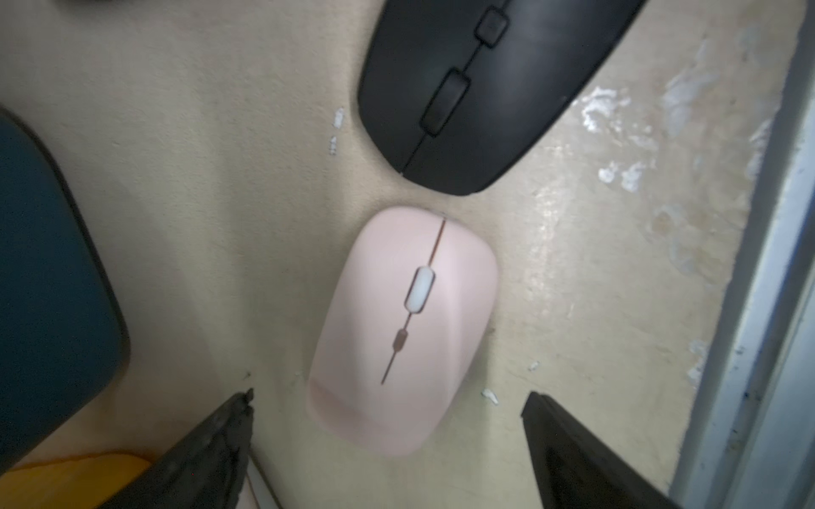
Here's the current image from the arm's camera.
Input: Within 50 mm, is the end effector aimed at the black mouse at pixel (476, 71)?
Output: No.
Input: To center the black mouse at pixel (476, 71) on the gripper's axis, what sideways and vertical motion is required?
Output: It's 0.021 m right and 0.093 m up.
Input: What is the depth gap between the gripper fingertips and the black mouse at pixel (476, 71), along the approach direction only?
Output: Something like 0.026 m.
